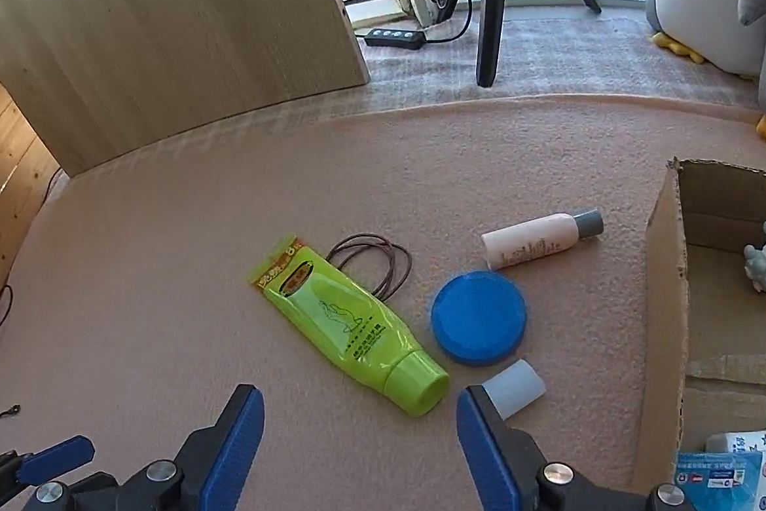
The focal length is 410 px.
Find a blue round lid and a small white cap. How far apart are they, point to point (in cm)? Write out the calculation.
Blue round lid: pixel (478, 314), depth ≈ 19.9 cm
Small white cap: pixel (518, 384), depth ≈ 17.6 cm
Offset across the image ≈ 3.5 cm
Depth offset = 19.9 - 17.6 = 2.3 cm
Distance = √(offset across the image² + depth offset²) = √(3.5² + 2.3²) = 4.2 cm
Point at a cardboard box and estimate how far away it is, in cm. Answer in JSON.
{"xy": [703, 337], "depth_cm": 15.1}
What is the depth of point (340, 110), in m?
0.340
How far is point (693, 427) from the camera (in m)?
0.137
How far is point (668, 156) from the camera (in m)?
0.205
